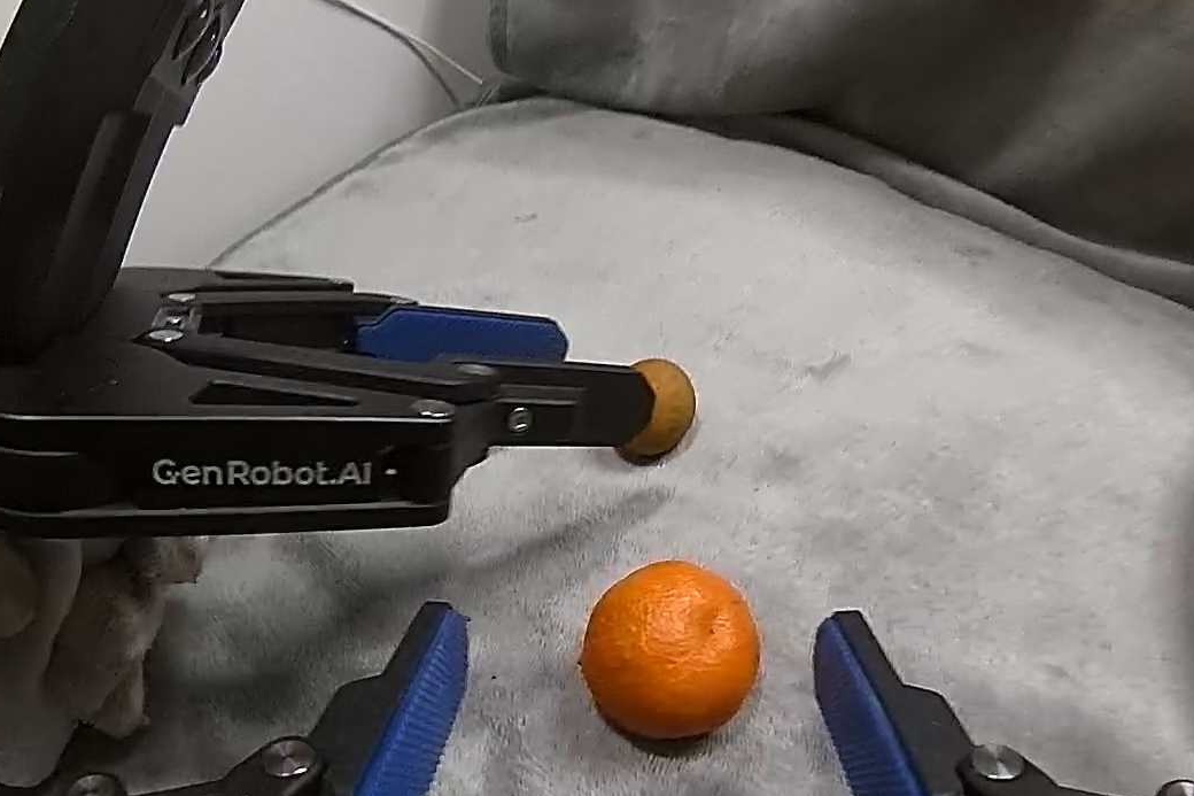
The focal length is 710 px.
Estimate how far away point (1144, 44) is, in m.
0.177
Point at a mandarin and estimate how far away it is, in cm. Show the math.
Location: (673, 649)
Edges: (588, 694), (752, 612)
Span in pixels = √((752 - 588)² + (694 - 612)²) = 183 px
Real span ≈ 3.7 cm
Distance = focal length · real span / span in pixels = 710 · 3.7 / 183 = 14.4 cm
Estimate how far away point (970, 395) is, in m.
0.199
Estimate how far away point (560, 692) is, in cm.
15.4
